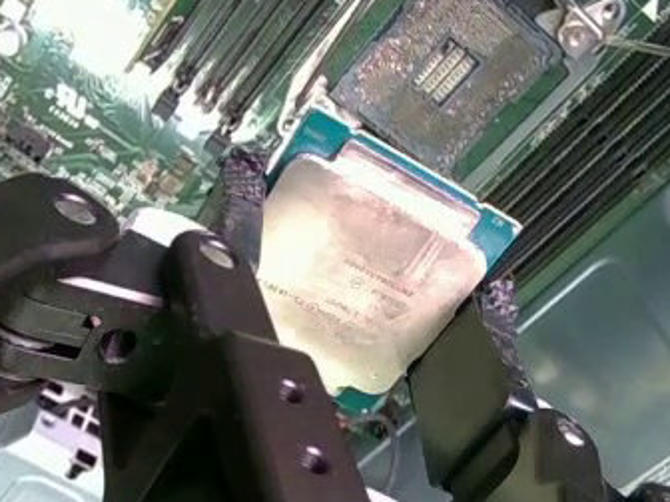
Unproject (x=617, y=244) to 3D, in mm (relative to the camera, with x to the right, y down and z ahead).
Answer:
(104, -2, 298)

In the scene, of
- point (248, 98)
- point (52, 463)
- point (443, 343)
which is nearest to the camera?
point (443, 343)

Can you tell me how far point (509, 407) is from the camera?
0.13m

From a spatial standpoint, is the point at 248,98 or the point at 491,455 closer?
the point at 491,455

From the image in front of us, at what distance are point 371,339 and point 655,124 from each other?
0.570ft

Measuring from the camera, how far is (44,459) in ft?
0.82

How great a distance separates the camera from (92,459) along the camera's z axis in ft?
0.83

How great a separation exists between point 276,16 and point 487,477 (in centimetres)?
17.9

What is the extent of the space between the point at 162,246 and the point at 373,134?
0.17m

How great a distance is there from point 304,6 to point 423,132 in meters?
0.06

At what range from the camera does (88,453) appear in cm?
25.2

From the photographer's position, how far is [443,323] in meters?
0.15

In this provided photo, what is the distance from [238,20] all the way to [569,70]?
10.9cm

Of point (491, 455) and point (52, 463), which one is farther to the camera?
point (52, 463)

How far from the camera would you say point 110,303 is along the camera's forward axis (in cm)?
10.0

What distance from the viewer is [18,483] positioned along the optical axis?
25.3 cm

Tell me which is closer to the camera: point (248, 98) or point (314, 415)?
point (314, 415)

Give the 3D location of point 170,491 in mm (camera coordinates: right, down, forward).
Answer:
(-20, 29, 91)

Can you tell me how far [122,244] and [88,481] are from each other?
16.8 centimetres

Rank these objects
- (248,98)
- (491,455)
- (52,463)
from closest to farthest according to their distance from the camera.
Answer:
(491,455) < (52,463) < (248,98)

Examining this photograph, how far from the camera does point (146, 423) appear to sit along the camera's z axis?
0.344ft

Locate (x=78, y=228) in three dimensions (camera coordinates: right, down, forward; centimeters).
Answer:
(-3.3, -0.3, 10.1)

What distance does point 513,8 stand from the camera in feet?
0.85
